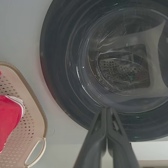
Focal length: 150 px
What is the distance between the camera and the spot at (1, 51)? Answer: 0.437 m.
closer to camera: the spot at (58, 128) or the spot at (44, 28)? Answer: The spot at (44, 28).
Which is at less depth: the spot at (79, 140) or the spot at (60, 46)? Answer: The spot at (60, 46).
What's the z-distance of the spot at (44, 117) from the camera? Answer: 0.498 m.
